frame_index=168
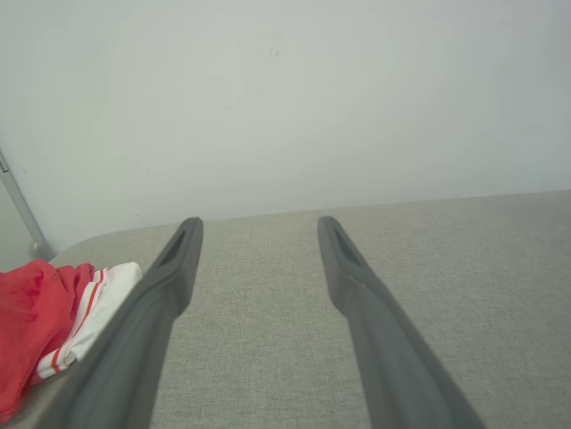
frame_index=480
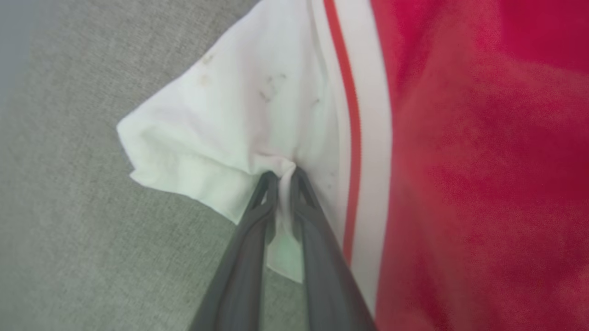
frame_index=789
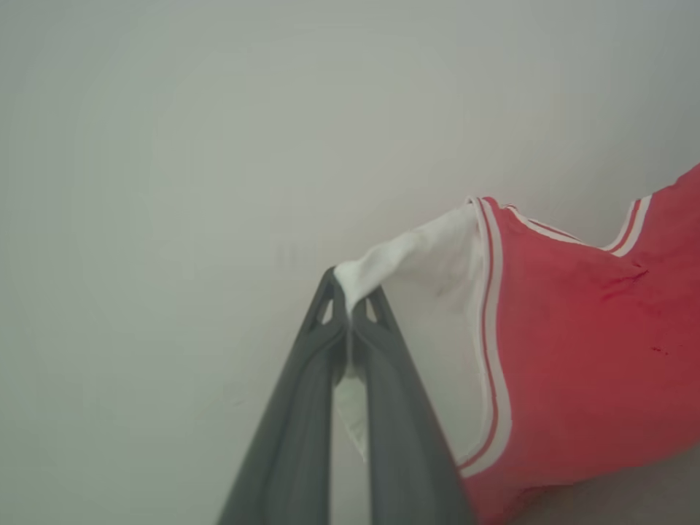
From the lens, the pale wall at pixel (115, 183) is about 0.252 m away.
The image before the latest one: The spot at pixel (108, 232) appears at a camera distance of 0.089 m.
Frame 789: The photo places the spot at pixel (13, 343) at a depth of 0.278 m.
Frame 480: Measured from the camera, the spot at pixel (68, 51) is 0.078 m away.
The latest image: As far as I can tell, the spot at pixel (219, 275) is 0.293 m from the camera.
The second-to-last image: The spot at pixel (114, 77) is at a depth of 0.080 m.
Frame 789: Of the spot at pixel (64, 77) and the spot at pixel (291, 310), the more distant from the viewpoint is the spot at pixel (291, 310).
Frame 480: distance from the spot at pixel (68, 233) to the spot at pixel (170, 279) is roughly 0.047 m
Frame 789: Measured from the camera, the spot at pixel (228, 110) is 0.250 m away.
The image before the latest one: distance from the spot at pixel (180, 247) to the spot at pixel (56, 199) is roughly 0.055 m
